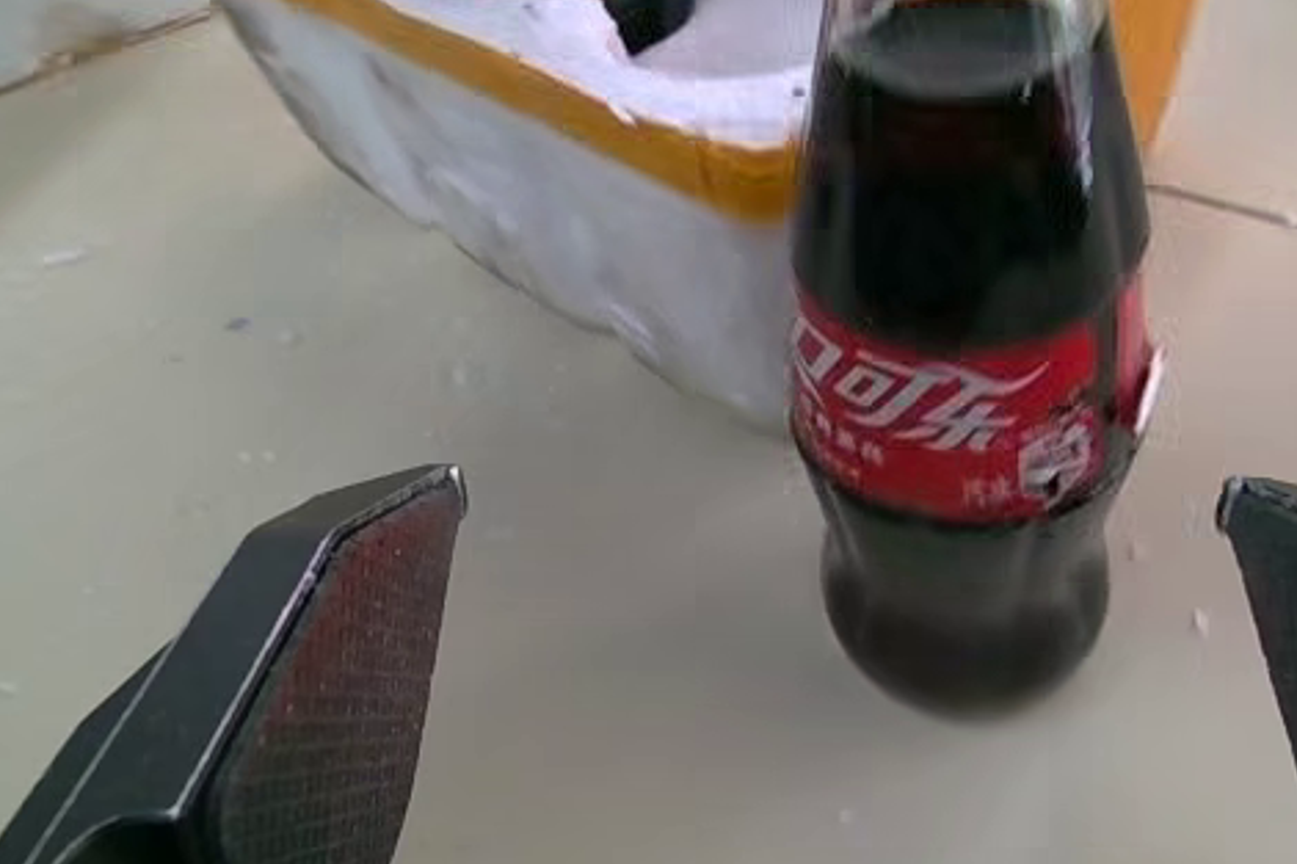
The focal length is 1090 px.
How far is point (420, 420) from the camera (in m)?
0.30
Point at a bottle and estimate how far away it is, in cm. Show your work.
Position in the image: (972, 382)
Endpoints: (793, 251), (1146, 251)
Apparent size = 1146 − 793 = 353 px
Actual size ≈ 4.9 cm
Distance from the camera = focal length × actual size / apparent size = 1090 × 4.9 / 353 = 15.1 cm
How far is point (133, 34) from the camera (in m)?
0.48
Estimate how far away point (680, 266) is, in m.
0.22
